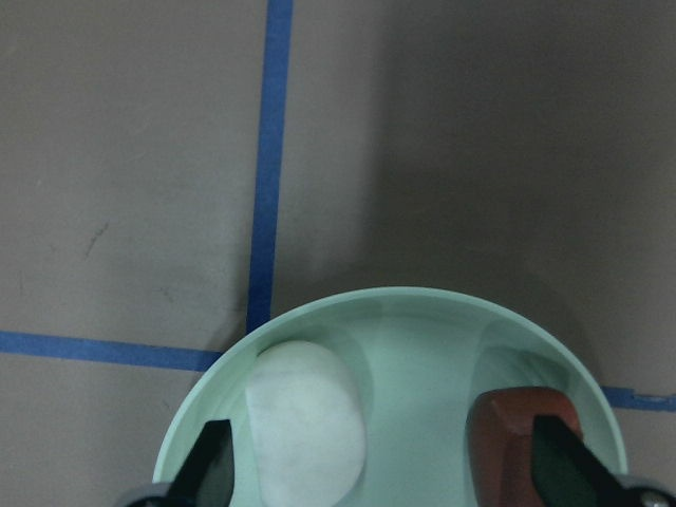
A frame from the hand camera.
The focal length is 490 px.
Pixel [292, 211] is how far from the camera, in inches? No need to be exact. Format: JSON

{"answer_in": 8}

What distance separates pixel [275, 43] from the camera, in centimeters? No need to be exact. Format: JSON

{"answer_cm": 19}

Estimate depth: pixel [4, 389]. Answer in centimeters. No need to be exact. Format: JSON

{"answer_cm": 21}

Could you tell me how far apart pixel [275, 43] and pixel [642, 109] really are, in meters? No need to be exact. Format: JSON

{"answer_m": 0.15}

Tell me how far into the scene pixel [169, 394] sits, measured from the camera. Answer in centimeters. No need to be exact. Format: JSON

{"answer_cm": 22}

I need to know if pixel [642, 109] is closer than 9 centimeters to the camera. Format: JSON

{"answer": false}

